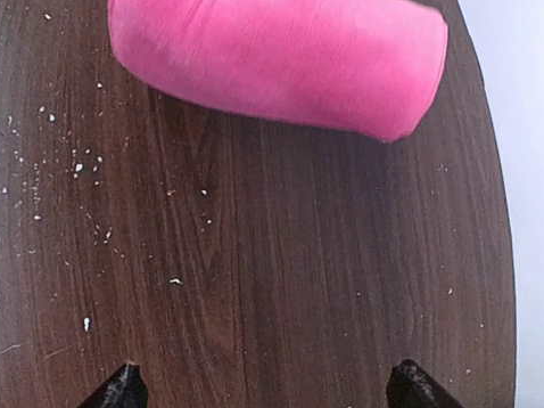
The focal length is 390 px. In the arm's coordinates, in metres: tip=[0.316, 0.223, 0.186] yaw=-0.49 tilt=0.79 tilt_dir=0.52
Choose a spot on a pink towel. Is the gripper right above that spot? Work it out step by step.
Pink towel: at (298, 43)
Spot straight below the gripper: (147, 313)
Error right in the image ≈ 0.026 m
Error up in the image ≈ 0.117 m
Image right, in the arm's axes = (cos(yaw), sin(yaw)) = (cos(-0.49), sin(-0.49)) = (0.882, -0.471)
Image up, in the arm's axes = (-sin(yaw), cos(yaw)) = (0.471, 0.882)
Move = error right × image right + error up × image up = 0.026 × (0.882, -0.471) + 0.117 × (0.471, 0.882) = (0.078, 0.091) m
New position = tip + move = (0.316, 0.223) + (0.078, 0.091) = (0.394, 0.314) m
Distance to move = √(0.078² + 0.091²) = 0.120 m
Lined up (within 0.02 m)? 0.120 ≥ 0.02, so no
